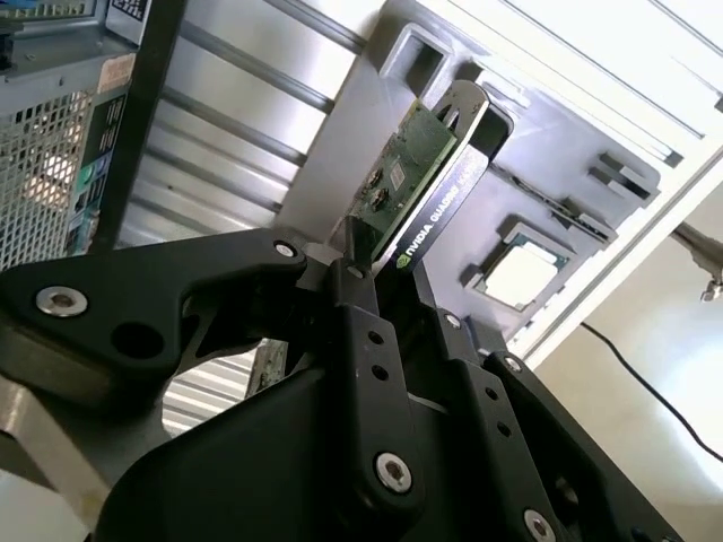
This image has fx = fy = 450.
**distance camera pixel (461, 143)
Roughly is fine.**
Measured from the camera, pixel (461, 143) is 12 cm away.

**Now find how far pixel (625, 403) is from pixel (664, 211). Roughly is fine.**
The segment joining pixel (664, 211) and pixel (625, 403) has a length of 171 cm.

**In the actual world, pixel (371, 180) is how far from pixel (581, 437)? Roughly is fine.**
As the crow flies, pixel (371, 180) to pixel (581, 437) is 10 cm.

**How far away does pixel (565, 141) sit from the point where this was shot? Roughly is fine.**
Looking through the camera, pixel (565, 141) is about 29 cm away.

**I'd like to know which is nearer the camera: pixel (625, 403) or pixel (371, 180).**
Comparing how far pixel (625, 403) and pixel (371, 180) are from the camera, the nearer is pixel (371, 180).

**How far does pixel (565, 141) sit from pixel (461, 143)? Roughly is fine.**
The real-world distance between pixel (461, 143) and pixel (565, 141) is approximately 20 cm.

